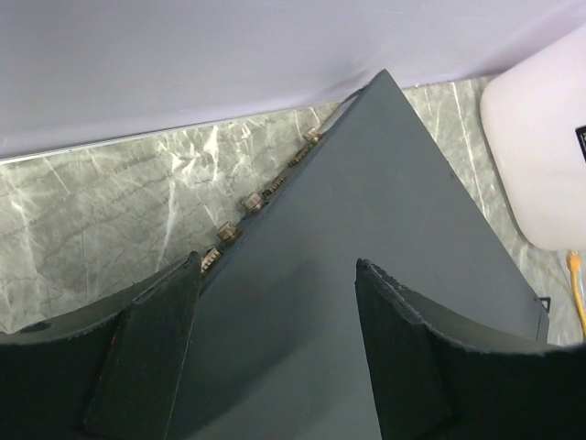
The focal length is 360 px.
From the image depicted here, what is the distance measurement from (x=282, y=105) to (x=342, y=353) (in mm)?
169

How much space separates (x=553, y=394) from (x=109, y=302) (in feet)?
0.314

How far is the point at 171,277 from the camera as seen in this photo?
11.8 centimetres

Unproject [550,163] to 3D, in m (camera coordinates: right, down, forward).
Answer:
(0.278, -0.063, 0.381)

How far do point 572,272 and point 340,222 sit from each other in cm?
50.8

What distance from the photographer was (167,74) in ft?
0.527

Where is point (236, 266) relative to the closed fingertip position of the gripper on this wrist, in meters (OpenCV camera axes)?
(-0.018, 0.001, 0.005)

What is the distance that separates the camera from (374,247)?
21.1cm

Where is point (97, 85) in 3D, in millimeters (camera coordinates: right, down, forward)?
(-80, -56, 146)

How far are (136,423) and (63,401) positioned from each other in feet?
0.116

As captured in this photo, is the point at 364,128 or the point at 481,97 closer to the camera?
the point at 364,128

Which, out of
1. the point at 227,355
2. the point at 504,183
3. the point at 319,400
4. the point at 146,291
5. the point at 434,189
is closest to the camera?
the point at 146,291

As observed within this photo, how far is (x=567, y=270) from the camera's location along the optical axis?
51.3 cm

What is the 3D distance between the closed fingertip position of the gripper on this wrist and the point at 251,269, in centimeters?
1.5

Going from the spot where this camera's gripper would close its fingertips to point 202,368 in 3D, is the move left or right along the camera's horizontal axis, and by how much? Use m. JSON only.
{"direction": "left", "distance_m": 0.028}

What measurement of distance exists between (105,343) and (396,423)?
75 mm

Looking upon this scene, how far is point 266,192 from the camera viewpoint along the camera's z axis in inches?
8.49

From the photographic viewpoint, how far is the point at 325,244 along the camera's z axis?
0.187 m

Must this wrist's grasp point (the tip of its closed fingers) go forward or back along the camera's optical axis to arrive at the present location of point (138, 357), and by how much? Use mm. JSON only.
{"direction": "back", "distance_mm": 56}

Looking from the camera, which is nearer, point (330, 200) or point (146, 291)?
point (146, 291)

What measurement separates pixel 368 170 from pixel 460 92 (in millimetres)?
279

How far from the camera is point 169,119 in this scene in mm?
201

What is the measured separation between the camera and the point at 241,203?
217 mm

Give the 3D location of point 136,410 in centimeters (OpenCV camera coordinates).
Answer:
(-4.0, 4.9, 9.2)

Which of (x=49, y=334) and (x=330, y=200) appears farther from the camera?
(x=330, y=200)

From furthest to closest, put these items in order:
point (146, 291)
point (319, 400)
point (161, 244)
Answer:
point (161, 244), point (319, 400), point (146, 291)

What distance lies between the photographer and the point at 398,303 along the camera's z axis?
3.74 inches
